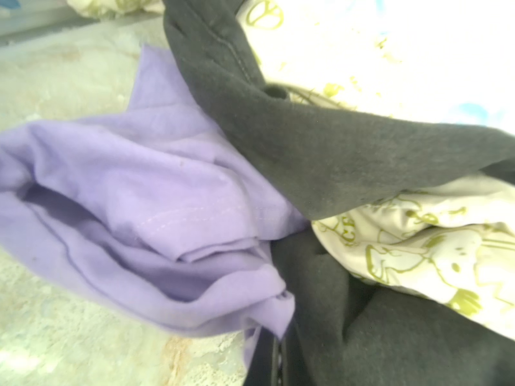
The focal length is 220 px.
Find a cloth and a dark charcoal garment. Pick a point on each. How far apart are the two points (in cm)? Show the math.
Cloth: at (484, 247), depth ≈ 10.5 cm
Dark charcoal garment: at (338, 158), depth ≈ 11.2 cm
Gap in the image plane ≈ 8.1 cm
Depth gap = 11.2 − 10.5 = 0.7 cm
Distance = √(gap in the image plane² + depth gap²) = √(8.1² + 0.7²) = 8.1 cm
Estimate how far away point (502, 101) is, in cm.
30.1
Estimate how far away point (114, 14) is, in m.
0.182
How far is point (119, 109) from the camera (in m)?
0.161
